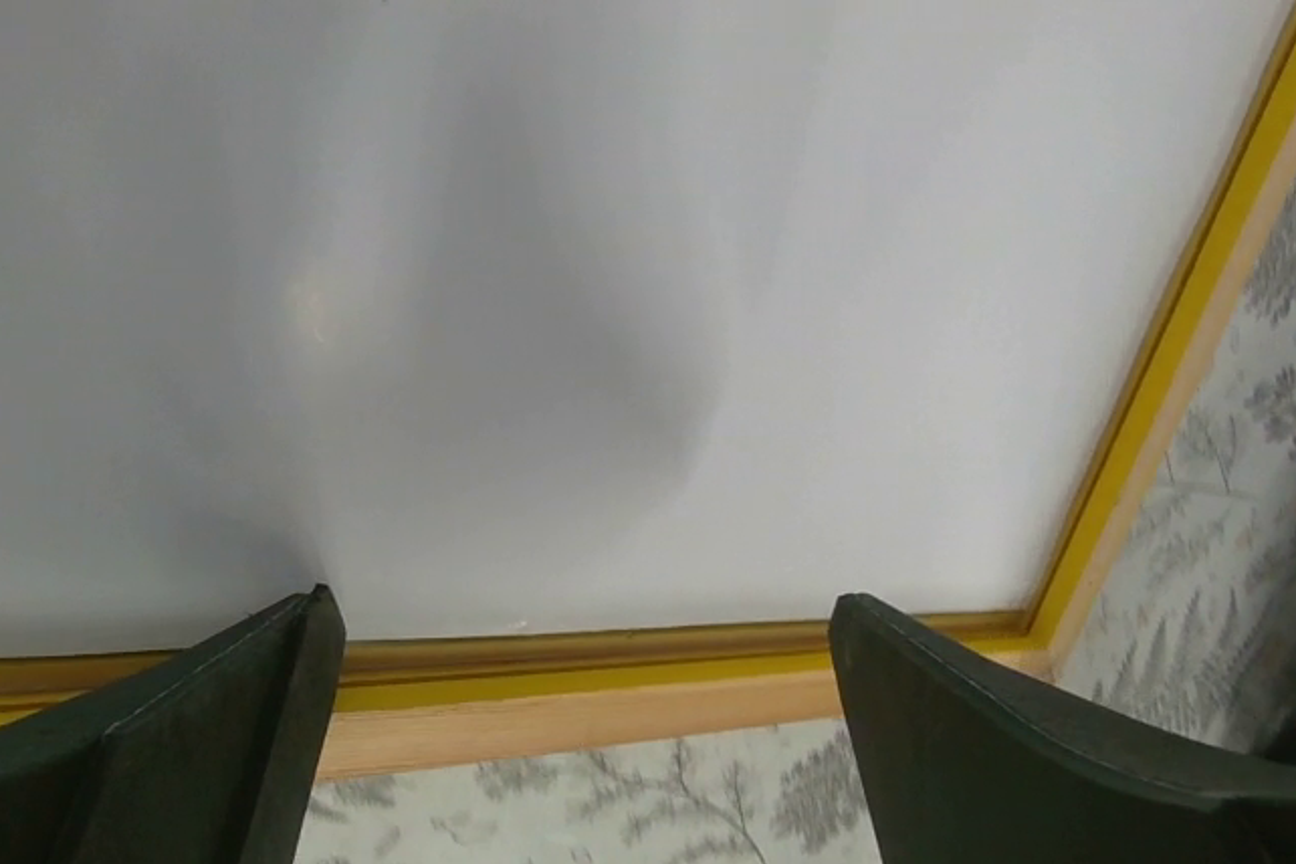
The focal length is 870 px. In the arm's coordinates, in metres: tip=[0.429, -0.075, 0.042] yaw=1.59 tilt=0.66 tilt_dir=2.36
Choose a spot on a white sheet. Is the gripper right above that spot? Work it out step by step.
White sheet: at (544, 301)
Spot straight below the gripper: (516, 537)
Offset right in the image ≈ 0.007 m
Offset up in the image ≈ 0.046 m
Image right, in the arm's axes = (cos(yaw), sin(yaw)) = (cos(1.59), sin(1.59)) = (-0.019, 1.000)
Image up, in the arm's axes = (-sin(yaw), cos(yaw)) = (-1.000, -0.019)
Move = offset right · image right + offset up · image up = 0.007 · (-0.019, 1.000) + 0.046 · (-1.000, -0.019) = (-0.046, 0.006) m
Goal = tip + move = (0.429, -0.075) + (-0.046, 0.006) = (0.383, -0.069) m
Length of the move = √((-0.046)² + 0.006²) = 0.046 m
Lined up (within 0.02 m)? 0.046 ≥ 0.02, so no
